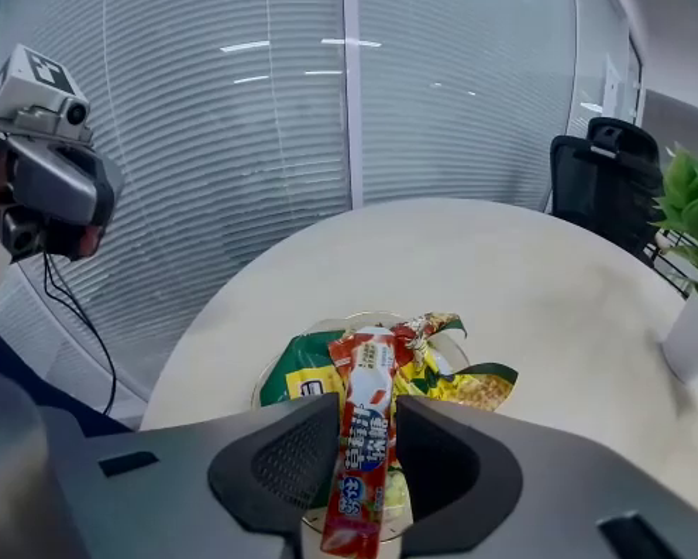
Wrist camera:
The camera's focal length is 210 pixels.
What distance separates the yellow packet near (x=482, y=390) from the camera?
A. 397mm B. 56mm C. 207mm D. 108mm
D.
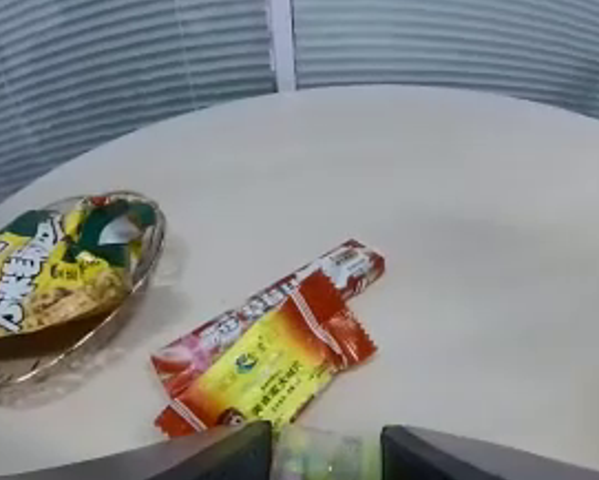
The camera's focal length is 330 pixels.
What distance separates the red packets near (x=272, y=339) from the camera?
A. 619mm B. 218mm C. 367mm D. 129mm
D.
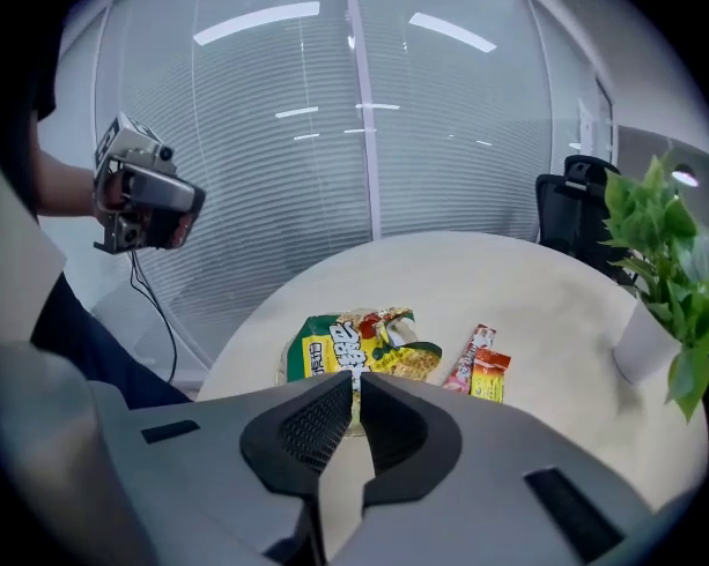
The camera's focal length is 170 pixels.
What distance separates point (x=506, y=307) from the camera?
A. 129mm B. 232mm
B.
